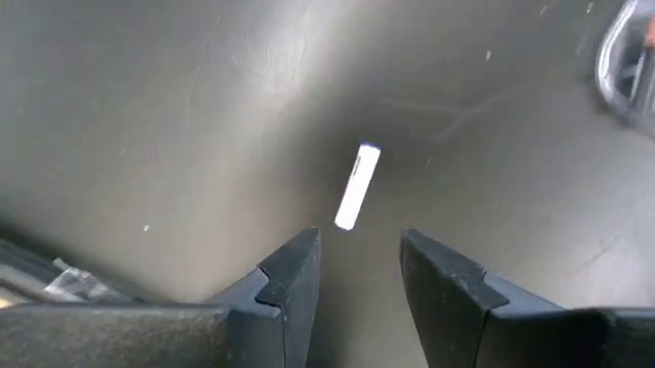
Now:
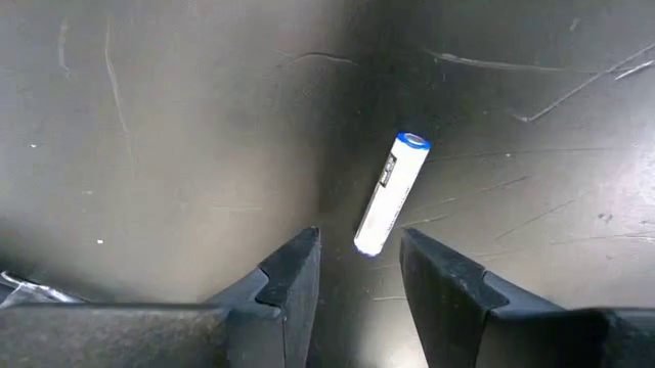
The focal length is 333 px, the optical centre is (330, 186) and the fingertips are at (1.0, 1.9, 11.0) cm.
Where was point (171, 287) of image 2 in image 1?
[193, 280]
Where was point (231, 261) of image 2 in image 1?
[242, 259]
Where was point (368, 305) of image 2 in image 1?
[359, 306]
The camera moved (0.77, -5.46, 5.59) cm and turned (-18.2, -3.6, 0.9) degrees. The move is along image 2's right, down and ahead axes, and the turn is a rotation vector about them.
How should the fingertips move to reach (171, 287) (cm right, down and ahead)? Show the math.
Same point in image 1: (193, 280)
Lens distortion: small
Without the rotation = (193, 280) rotated by (18.2, 3.6, -0.9) degrees = (222, 173)
Parallax in y = 173 - 287 = -114 px
Pixels from centre = 173 - 186 = -13 px
Depth = (focal length × move down - pixels from centre × move ahead) / parallax = (333 × (-5.46) - (-13) × 5.59) / (-114) = (-1818.18 - (-72.67)) / (-114) = -1745.51 / (-114) = 15.3 cm
Right of the camera = (x - centre x) × depth / focal length = (171 - 330) × 15.3 / 333 = -7.3 cm
Down from the camera = (y - centre y) × depth / focal length = (287 - 186) × 15.3 / 333 = 4.6 cm
Offset = (right, down, depth) - fingertips = (-7.3, 4.6, 15.3) - (1.0, 1.9, 11.0) = (-8.3, 2.7, 4.3) cm
Between the fingers? no
